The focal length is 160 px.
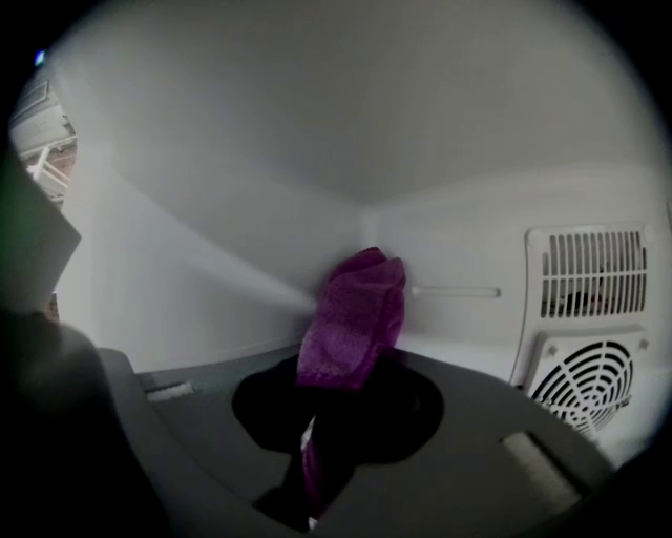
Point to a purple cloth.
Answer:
(352, 310)

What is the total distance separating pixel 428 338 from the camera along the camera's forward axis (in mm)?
99

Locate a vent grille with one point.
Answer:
(585, 272)

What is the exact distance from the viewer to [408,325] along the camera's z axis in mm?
111

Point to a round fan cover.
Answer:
(579, 387)

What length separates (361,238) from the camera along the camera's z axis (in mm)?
139

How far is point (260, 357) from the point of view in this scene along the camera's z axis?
73 mm
